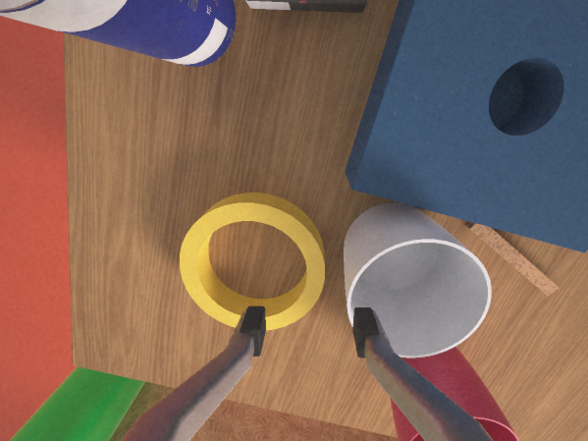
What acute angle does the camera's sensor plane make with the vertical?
69 deg

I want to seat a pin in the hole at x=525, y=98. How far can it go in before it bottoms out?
32 mm

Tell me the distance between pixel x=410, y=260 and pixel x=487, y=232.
54 mm

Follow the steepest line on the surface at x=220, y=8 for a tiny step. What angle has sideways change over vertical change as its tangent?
0 deg

